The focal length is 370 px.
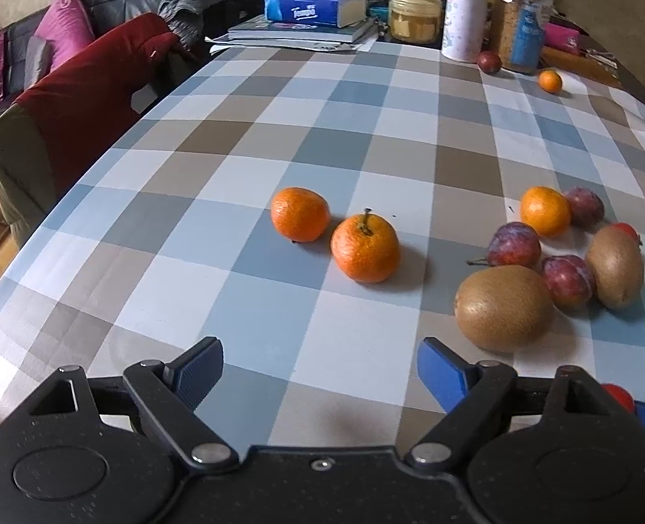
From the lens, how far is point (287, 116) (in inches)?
15.22

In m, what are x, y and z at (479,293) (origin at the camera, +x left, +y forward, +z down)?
(-0.085, 0.190, 0.017)

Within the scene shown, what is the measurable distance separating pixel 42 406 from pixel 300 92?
43.4 cm

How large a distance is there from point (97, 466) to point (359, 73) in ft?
1.69

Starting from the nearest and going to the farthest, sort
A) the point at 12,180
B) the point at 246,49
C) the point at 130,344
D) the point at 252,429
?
the point at 252,429
the point at 130,344
the point at 12,180
the point at 246,49

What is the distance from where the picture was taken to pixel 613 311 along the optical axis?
217 millimetres

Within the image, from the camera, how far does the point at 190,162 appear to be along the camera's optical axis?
1.116 feet

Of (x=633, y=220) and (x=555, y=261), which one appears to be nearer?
(x=555, y=261)

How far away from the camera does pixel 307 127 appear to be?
372 mm

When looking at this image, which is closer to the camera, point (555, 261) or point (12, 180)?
point (555, 261)

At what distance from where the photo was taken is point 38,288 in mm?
246

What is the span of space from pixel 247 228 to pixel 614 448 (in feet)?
0.87

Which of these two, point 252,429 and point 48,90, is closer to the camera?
point 252,429

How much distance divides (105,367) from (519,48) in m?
0.65

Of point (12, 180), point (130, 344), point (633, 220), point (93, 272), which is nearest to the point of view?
point (130, 344)

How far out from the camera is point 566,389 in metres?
0.08

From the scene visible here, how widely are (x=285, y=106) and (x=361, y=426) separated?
0.35 m

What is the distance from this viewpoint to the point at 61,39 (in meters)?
1.38

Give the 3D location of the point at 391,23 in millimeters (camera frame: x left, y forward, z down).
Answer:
(-122, 557, -420)

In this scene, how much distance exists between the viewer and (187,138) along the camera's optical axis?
0.37 metres

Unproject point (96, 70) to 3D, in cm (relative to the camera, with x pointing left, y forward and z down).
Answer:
(32.8, 41.8, -27.6)

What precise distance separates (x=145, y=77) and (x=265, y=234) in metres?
0.43

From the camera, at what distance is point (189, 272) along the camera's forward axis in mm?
254
